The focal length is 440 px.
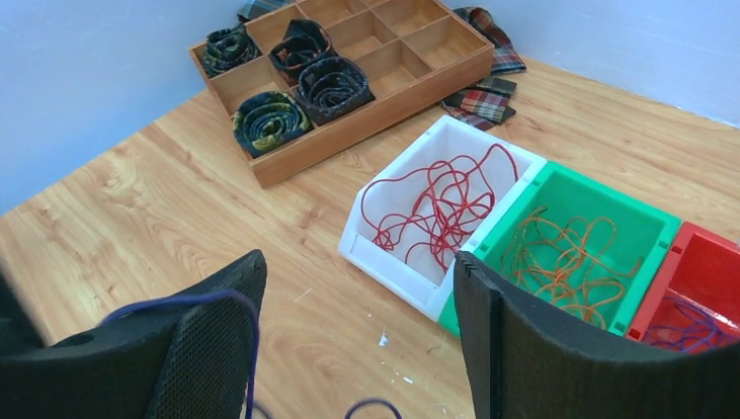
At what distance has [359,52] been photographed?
25.29 inches

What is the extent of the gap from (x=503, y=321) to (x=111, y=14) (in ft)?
2.21

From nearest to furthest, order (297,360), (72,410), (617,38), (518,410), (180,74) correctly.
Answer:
(72,410), (518,410), (297,360), (617,38), (180,74)

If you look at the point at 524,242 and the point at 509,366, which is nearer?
the point at 509,366

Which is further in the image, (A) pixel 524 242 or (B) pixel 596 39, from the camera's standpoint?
(B) pixel 596 39

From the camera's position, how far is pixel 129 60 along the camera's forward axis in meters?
0.62

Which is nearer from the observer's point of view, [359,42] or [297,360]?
[297,360]

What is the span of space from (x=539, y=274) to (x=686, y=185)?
21.9 centimetres

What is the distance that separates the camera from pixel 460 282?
13.4 centimetres

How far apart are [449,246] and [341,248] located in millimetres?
110

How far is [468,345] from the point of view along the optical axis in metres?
0.12

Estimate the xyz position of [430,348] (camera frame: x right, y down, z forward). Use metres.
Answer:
(0.055, 0.125, 0.390)

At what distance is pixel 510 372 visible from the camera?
85 mm

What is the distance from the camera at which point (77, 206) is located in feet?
1.80

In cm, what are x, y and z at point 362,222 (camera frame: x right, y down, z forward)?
(-0.6, 1.2, 41.5)

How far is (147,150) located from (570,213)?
1.773ft

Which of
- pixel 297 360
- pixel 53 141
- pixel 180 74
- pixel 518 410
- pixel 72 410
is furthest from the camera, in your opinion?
pixel 180 74

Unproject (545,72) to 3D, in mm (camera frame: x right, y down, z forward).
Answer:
(256, -200, 628)

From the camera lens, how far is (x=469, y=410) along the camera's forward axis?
1.163ft

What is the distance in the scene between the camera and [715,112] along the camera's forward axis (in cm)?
52.9

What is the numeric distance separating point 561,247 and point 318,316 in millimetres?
249

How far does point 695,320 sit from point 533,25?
17.33 inches

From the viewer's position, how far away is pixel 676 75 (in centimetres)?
53.2
